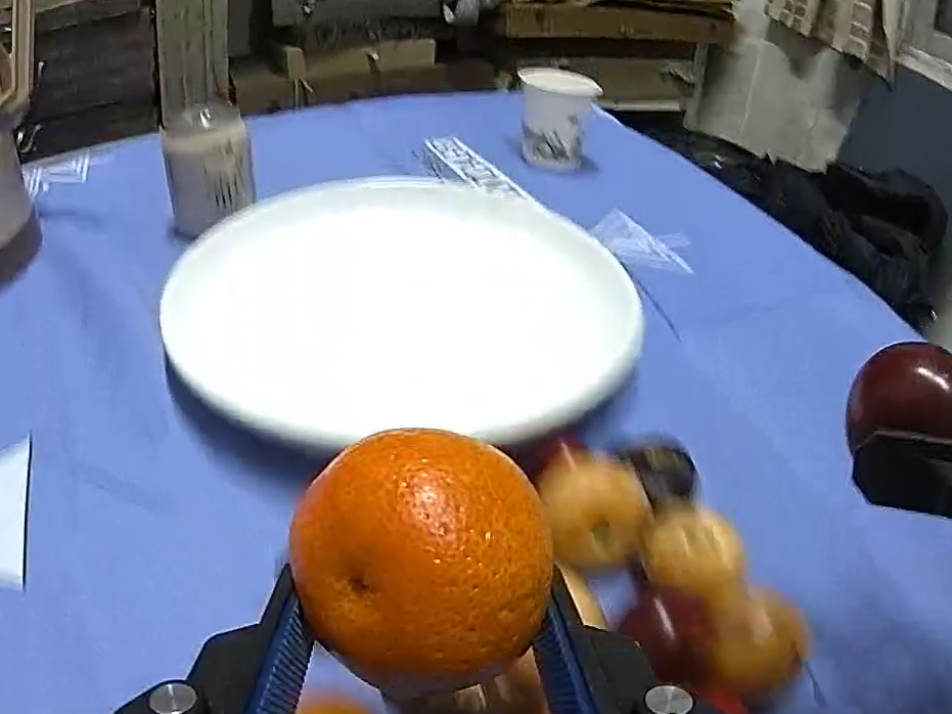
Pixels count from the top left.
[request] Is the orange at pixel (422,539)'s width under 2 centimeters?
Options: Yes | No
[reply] No
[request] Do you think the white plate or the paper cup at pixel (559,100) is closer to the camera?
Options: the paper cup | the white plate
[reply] the white plate
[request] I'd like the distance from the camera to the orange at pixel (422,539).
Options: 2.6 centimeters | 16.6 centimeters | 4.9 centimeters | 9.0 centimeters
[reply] 9.0 centimeters
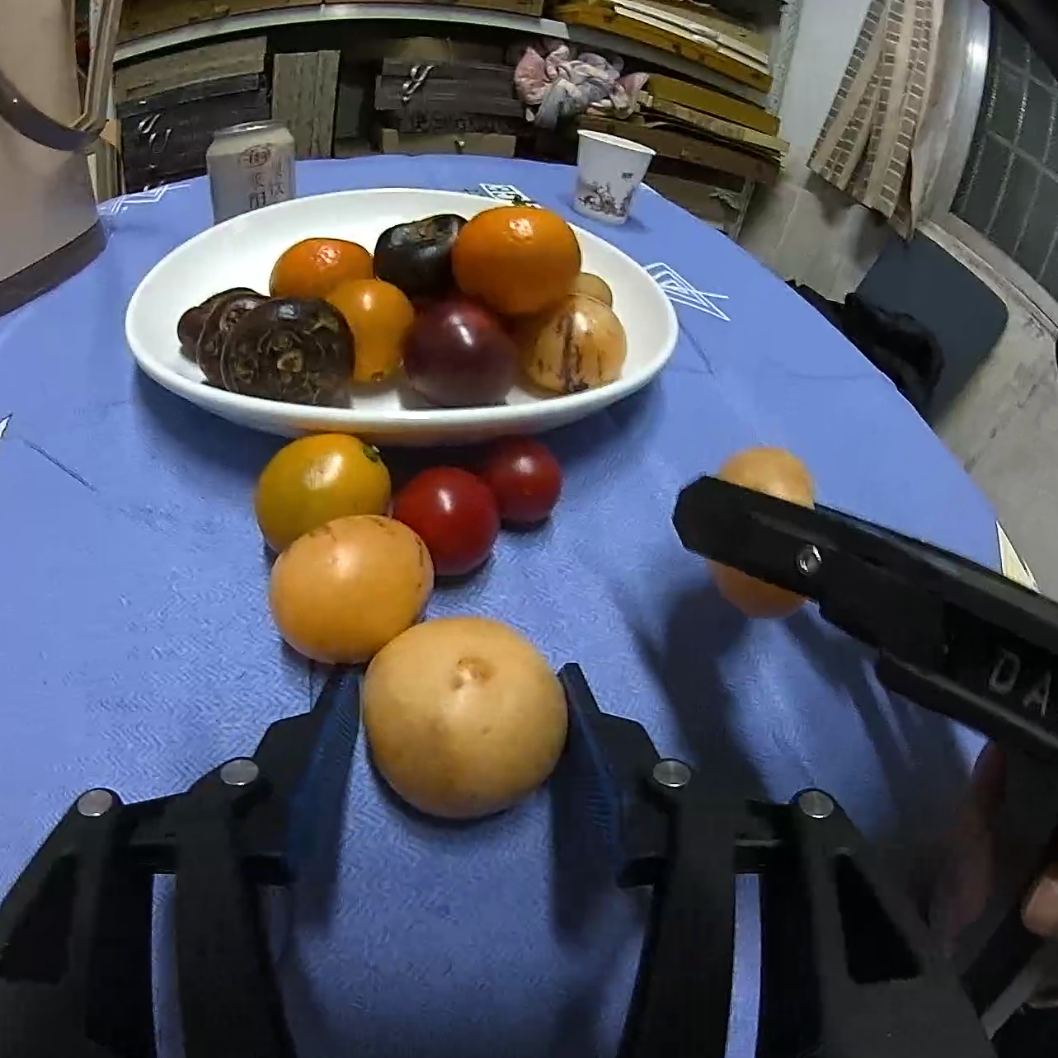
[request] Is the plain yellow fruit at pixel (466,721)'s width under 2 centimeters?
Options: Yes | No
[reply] No
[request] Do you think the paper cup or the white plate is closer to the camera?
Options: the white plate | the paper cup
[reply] the white plate
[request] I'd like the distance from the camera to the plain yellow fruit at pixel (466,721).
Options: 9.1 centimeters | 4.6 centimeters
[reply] 9.1 centimeters
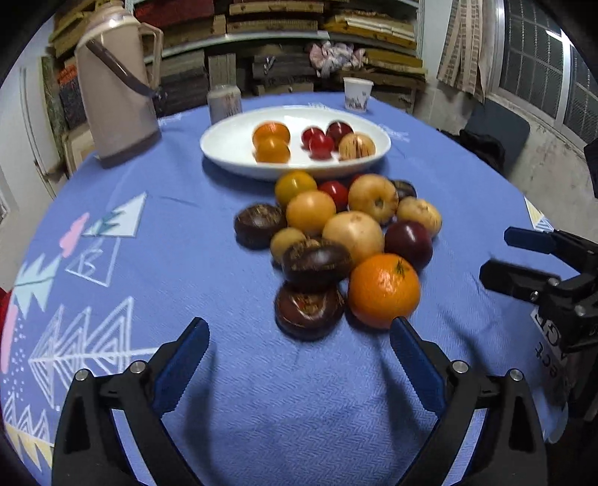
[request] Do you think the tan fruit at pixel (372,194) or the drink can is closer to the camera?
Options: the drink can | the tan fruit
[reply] the tan fruit
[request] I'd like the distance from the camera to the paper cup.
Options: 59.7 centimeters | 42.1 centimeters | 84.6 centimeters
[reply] 42.1 centimeters
